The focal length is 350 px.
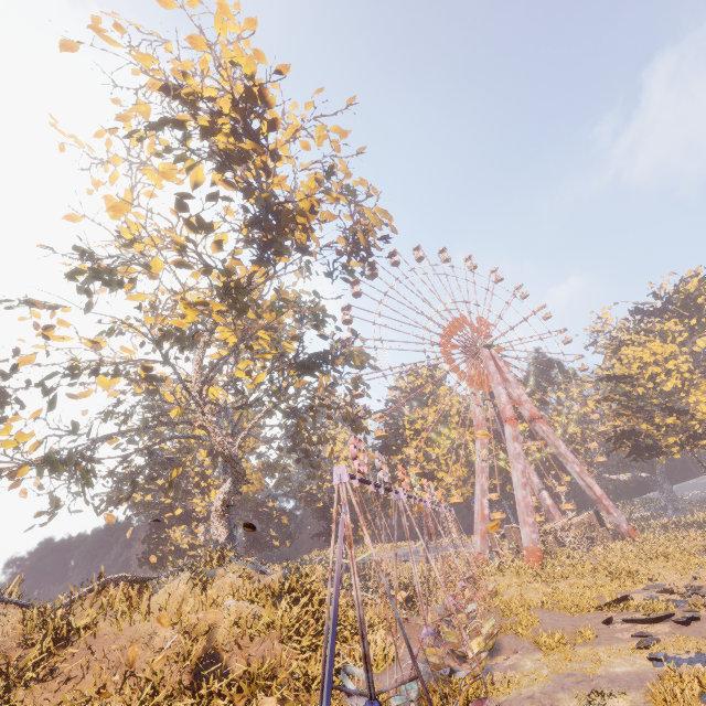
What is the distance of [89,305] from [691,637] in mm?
23422

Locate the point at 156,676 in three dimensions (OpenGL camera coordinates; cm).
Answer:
(-711, -1169, -1274)

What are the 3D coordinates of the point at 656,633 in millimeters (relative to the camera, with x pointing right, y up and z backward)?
(11091, -10246, -12883)

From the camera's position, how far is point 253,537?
2098 inches

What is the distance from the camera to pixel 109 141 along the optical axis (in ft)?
57.0

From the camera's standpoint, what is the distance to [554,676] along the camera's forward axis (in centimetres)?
1097

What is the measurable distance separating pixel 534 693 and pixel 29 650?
692 inches

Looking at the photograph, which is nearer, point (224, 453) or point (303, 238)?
point (303, 238)

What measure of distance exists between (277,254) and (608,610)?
23.9 meters

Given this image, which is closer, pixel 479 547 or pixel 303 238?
pixel 303 238

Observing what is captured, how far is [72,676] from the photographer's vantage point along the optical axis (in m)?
12.8

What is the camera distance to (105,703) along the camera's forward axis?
38.3 feet

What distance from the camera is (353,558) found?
7.96 metres

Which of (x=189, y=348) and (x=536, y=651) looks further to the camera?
(x=189, y=348)

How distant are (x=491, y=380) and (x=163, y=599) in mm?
42923

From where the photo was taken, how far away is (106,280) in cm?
1176

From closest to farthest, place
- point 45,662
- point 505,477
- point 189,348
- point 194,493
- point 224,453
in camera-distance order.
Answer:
point 45,662
point 224,453
point 189,348
point 194,493
point 505,477

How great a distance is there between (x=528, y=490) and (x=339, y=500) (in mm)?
25806

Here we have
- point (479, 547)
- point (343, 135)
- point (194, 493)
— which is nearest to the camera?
point (343, 135)

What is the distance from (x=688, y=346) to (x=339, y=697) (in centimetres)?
6038

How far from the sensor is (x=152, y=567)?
46.0 m

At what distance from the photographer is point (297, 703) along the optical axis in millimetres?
11953

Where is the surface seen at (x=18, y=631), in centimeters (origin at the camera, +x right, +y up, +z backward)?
(-1222, -1017, -1288)
